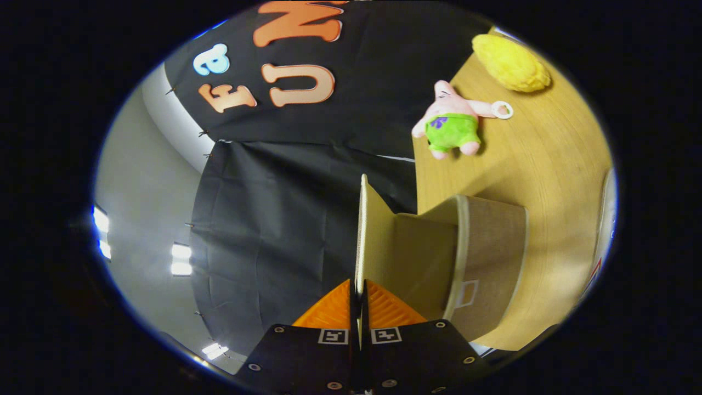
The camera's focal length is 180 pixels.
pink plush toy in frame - Y
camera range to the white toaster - not in this picture
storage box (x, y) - (482, 258)
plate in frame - N
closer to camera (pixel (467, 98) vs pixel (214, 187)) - pixel (467, 98)
